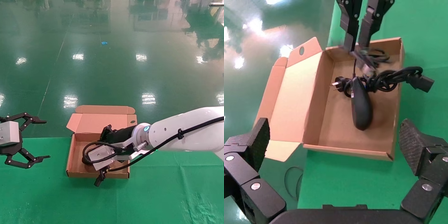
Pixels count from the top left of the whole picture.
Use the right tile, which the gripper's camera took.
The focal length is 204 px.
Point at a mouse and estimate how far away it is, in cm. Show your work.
Position in the image: (361, 105)
Edges: (359, 80), (363, 130)
Span in the image = √((363 − 359)² + (130 − 80)²) = 50 px
Physical span ≈ 9.4 cm
Distance = focal length × physical span / span in the image = 204 × 9.4 / 50 = 38.4 cm
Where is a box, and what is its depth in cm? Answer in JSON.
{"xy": [324, 100], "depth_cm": 47.7}
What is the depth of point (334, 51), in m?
0.476
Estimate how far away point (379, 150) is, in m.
0.377
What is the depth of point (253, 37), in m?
2.137
